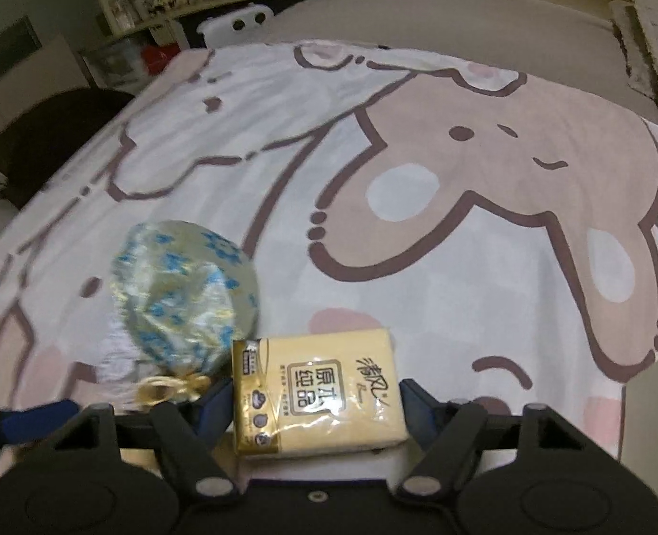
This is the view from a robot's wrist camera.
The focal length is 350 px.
### Depth-wise, the spot at <88, 321> or the spot at <277, 426>: which comes first?
Options: the spot at <88, 321> | the spot at <277, 426>
the spot at <277, 426>

### Depth-wise, the spot at <412, 168> or the spot at <222, 274>: which comes first?
Options: the spot at <222, 274> | the spot at <412, 168>
the spot at <222, 274>

### Depth-wise, the spot at <195, 105> or the spot at <524, 376>: which comes first?
Options: the spot at <195, 105> | the spot at <524, 376>
the spot at <524, 376>

